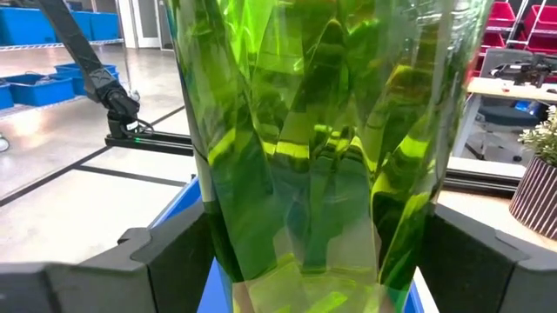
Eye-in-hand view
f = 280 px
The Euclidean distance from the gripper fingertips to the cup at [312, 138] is 0.047 metres.
